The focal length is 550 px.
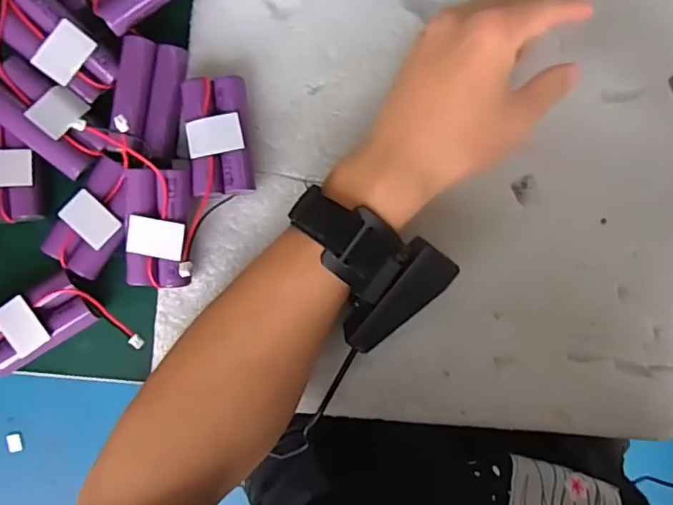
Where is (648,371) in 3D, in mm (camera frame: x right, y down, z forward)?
(188, 72, 331)

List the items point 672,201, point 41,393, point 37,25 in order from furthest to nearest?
point 41,393, point 672,201, point 37,25

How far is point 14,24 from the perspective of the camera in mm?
294

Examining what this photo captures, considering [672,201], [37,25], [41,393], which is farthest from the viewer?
[41,393]

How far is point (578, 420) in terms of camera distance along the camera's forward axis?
0.330 meters

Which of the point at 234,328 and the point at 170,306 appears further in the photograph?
the point at 170,306

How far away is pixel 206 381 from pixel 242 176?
11.4 centimetres

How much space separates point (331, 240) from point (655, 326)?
0.707ft

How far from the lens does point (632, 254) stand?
336mm

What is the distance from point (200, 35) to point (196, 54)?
1.2 centimetres

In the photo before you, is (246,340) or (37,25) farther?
(37,25)

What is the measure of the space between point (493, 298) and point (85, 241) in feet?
0.790

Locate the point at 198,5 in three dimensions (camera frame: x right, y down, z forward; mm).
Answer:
(-82, -146, 324)

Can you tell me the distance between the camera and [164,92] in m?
0.320

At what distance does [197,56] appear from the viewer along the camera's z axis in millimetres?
324

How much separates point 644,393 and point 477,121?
201 mm

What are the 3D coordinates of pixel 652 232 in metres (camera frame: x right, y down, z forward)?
(0.192, -0.012, 0.334)

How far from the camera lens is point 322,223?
10.39 inches

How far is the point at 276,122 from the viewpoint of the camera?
325mm

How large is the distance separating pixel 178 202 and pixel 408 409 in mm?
180

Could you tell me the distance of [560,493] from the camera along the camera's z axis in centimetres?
35.6

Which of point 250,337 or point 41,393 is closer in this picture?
point 250,337

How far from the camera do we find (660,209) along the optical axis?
1.094 ft
